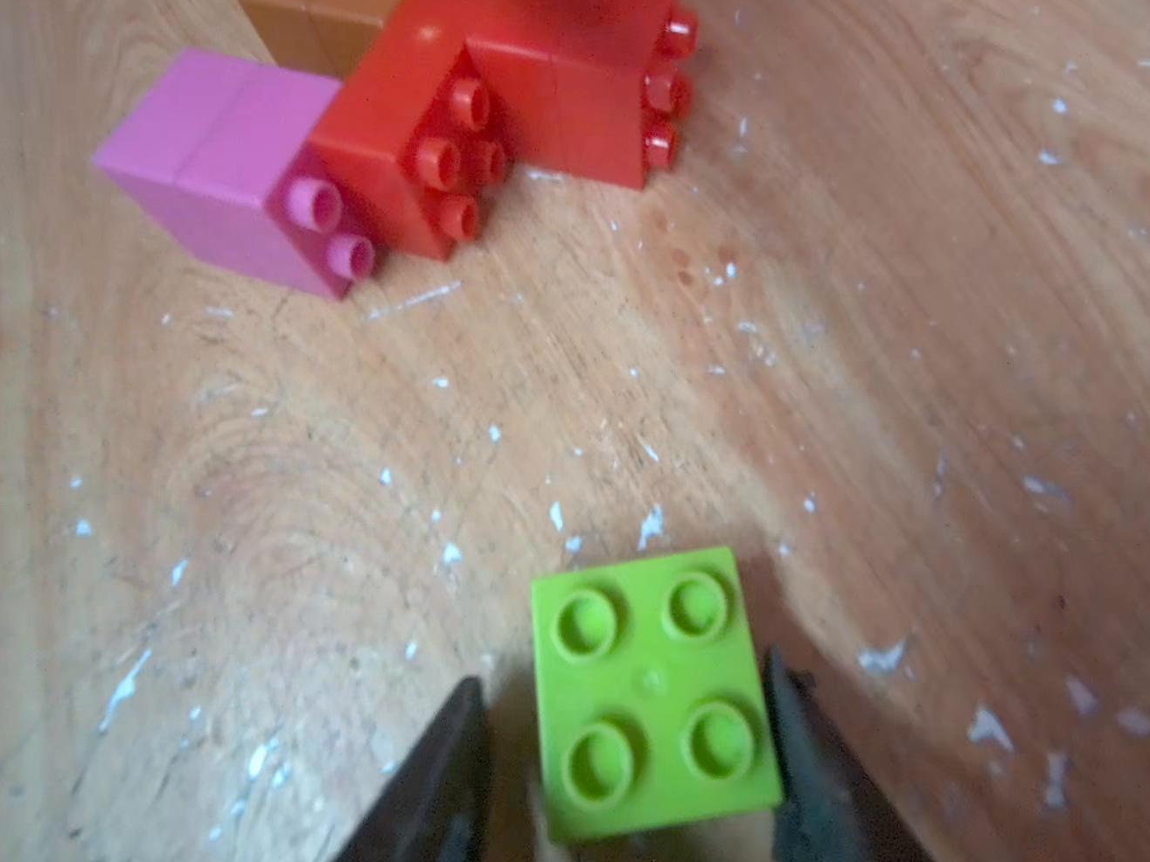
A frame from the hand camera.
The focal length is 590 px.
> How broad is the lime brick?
Around 3 cm across.
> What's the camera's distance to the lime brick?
The camera is 8 cm from the lime brick.
